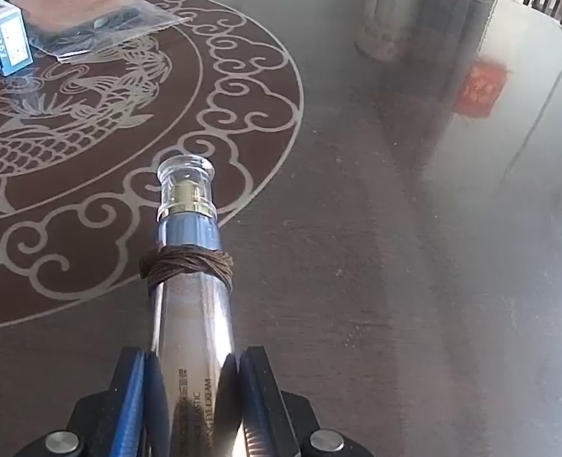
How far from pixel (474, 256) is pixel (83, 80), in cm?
21.8 centimetres
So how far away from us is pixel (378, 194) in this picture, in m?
0.187 metres
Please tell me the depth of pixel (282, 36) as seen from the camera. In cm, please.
27.1 centimetres
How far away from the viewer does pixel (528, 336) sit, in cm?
15.4 centimetres
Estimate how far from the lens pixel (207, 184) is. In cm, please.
15.7 centimetres
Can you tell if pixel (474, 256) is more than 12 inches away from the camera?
nope
